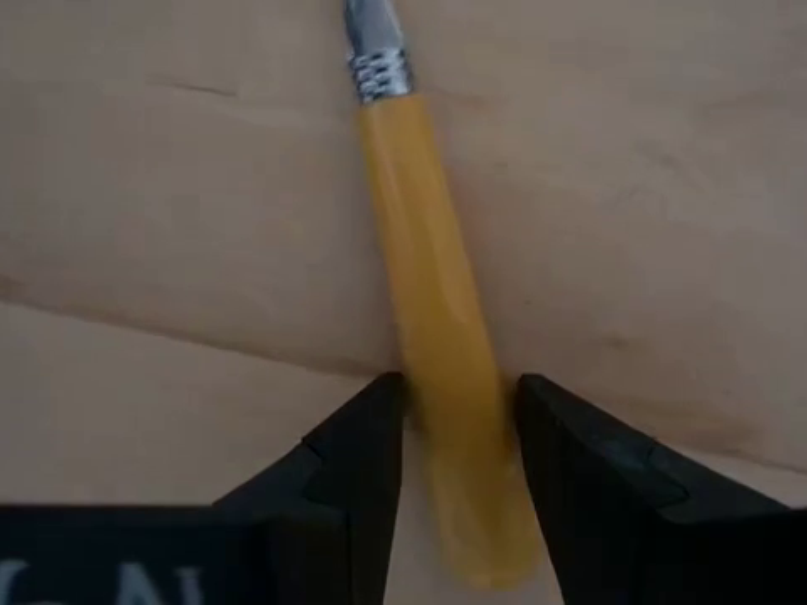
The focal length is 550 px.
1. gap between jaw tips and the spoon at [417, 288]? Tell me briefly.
0.026 metres.
